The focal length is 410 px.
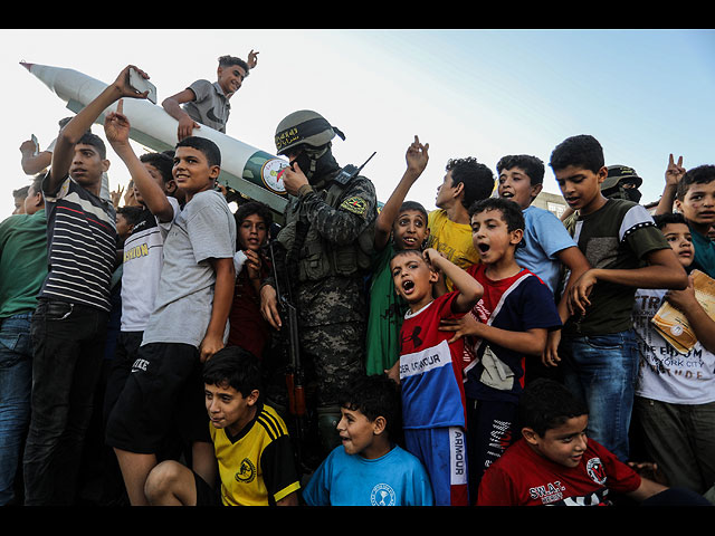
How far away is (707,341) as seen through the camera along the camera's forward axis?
102 inches

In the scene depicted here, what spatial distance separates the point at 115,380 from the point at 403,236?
203 cm

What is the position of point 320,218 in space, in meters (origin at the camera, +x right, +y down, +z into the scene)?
(-0.24, -0.32, 2.67)

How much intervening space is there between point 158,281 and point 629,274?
2.75 metres

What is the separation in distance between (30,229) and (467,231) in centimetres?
323

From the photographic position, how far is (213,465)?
7.82 ft

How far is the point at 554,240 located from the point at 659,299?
880mm

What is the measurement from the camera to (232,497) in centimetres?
224

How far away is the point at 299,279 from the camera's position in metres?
2.91

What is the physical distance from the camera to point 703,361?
2588 mm

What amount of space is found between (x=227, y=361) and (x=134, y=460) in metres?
0.66

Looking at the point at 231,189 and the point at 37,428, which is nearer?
the point at 37,428

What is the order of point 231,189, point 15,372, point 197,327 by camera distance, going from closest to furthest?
point 197,327, point 15,372, point 231,189

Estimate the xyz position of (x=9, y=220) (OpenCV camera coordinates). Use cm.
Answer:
(-269, -37, 315)

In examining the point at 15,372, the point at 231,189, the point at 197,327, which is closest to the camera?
the point at 197,327

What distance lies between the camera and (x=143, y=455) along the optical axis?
211 cm

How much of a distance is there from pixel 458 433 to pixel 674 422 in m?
1.49

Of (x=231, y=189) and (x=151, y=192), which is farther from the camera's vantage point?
(x=231, y=189)

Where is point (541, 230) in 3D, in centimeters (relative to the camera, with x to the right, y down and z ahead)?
(115, -23, 255)

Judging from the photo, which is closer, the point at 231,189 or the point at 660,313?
the point at 660,313

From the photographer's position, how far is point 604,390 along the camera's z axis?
2.33 m

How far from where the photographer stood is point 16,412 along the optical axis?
2.65 m

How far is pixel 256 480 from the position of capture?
221 cm
